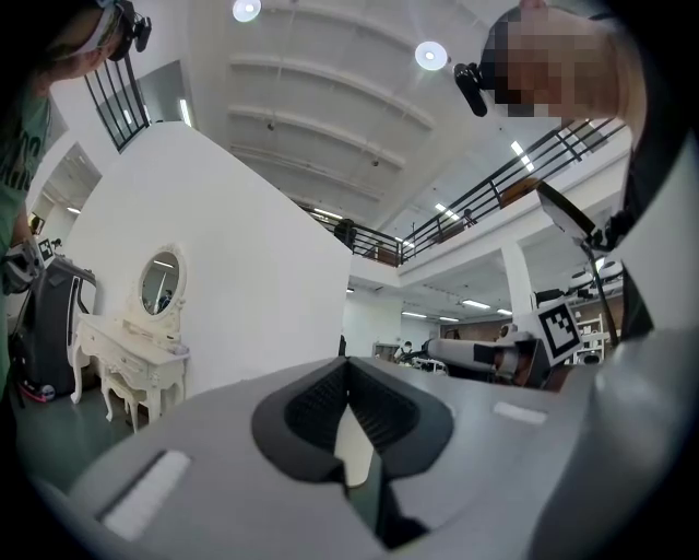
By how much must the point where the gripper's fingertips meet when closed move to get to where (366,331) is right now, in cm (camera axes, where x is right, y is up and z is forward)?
(50.5, -141.9, 438.2)

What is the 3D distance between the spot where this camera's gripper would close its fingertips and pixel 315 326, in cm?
136.9

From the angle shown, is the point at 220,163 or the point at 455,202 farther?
the point at 455,202

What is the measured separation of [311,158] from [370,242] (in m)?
3.369

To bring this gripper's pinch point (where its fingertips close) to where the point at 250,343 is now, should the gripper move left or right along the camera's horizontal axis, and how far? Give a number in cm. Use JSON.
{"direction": "left", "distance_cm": 79.0}

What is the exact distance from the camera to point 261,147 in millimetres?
4093

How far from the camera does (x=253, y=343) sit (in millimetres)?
1175

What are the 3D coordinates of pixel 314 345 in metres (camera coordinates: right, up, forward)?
(-0.293, -0.565, 1.351)

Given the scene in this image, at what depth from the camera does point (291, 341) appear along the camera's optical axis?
4.235 feet

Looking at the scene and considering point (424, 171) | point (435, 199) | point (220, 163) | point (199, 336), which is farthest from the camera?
point (435, 199)

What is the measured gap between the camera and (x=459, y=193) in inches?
186.76

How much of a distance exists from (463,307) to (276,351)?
20.884 feet

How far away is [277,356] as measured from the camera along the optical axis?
1220mm

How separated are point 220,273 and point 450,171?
6.189 m

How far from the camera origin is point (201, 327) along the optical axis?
3.419 ft

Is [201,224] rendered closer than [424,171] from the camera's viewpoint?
Yes

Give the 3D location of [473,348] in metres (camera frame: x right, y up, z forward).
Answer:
(0.132, -0.073, 0.142)

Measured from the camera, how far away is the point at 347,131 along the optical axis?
378.8 cm

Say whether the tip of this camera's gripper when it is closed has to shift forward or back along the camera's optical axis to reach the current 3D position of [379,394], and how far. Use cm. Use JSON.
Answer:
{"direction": "back", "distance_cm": 3.5}

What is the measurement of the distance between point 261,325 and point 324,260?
819 millimetres

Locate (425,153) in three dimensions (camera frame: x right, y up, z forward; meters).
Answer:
(2.133, 3.477, 3.665)

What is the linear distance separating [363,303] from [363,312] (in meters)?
0.251

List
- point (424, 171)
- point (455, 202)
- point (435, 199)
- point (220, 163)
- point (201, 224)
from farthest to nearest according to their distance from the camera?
point (435, 199) > point (424, 171) > point (455, 202) > point (220, 163) > point (201, 224)

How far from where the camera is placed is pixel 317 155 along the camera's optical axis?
444.5 centimetres

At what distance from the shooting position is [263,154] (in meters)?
4.266

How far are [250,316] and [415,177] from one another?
16.322ft

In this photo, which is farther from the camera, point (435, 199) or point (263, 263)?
point (435, 199)
